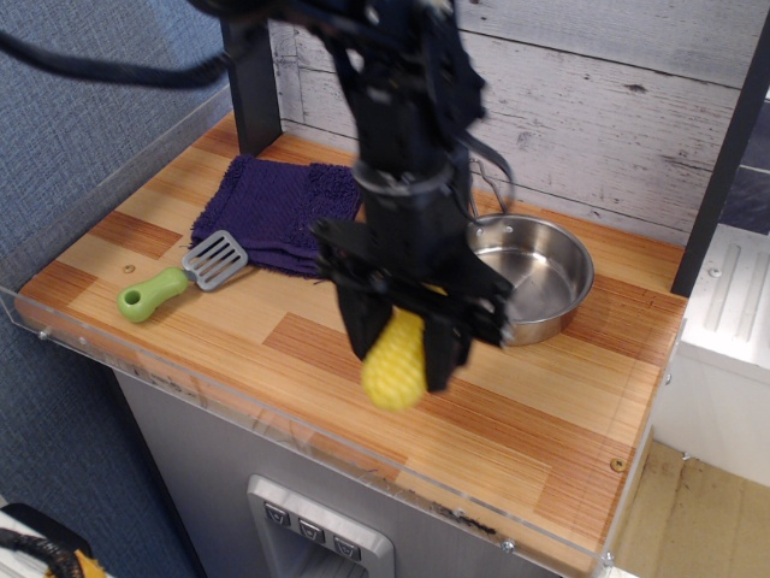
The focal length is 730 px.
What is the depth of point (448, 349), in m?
0.321
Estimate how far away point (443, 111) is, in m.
0.265
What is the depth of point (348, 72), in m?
0.278
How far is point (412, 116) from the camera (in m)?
0.265
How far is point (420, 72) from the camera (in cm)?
27.9
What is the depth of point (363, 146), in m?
0.285
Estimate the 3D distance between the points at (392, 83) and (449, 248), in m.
0.082
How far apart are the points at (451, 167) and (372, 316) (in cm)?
9.1
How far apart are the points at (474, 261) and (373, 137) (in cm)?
7.2
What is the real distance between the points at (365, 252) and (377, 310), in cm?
4.5
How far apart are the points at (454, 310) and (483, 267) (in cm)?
2.2
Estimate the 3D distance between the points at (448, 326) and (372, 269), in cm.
5.3
